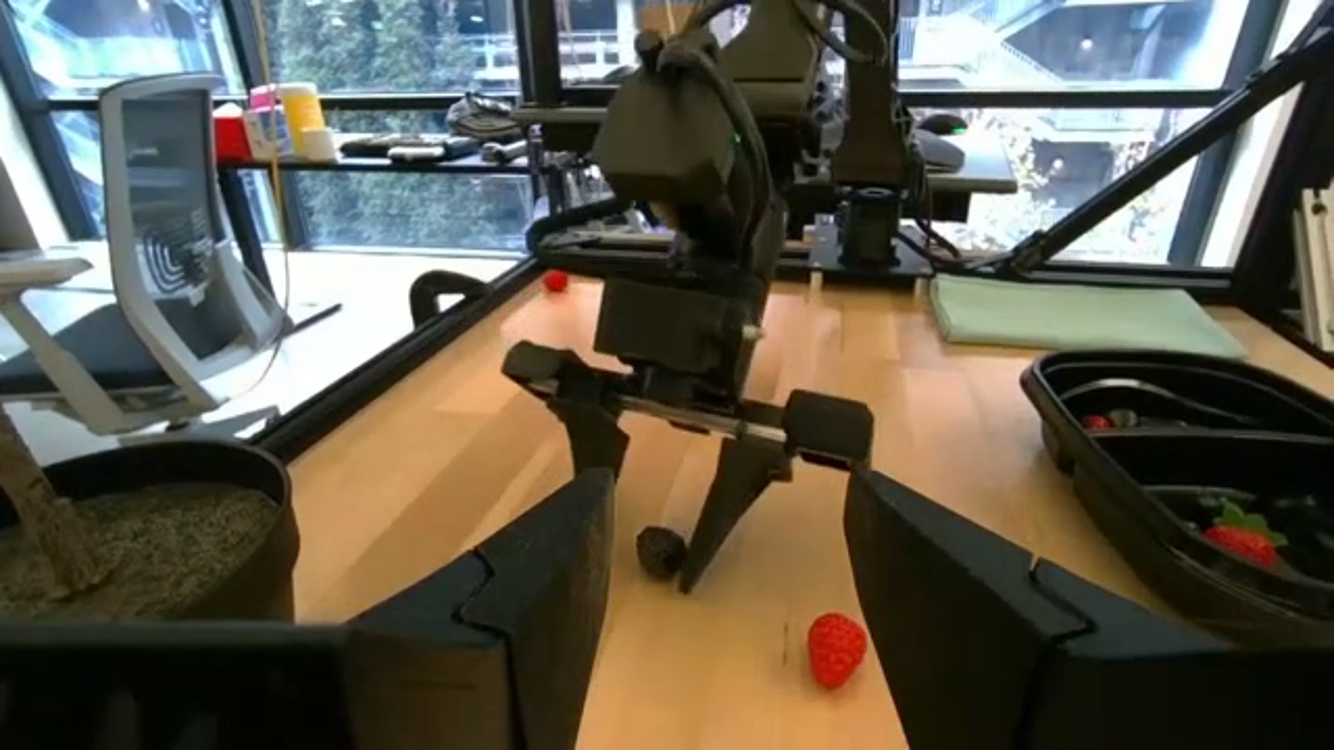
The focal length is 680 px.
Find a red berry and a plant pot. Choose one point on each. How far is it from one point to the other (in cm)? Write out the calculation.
Red berry: pixel (836, 638), depth ~ 28.3 cm
Plant pot: pixel (246, 594), depth ~ 22.1 cm
Offset in the image plane ~ 21.3 cm
Depth offset = 28.3 - 22.1 = 6.2 cm
Total distance = sqrt(offset in the image plane**2 + depth offset**2) = sqrt(21.3**2 + 6.2**2) = 22.2 cm
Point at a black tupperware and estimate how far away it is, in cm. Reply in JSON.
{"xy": [1164, 469], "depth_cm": 37.6}
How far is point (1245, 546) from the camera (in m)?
0.32
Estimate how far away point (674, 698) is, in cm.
27.7
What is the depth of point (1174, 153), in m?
0.66
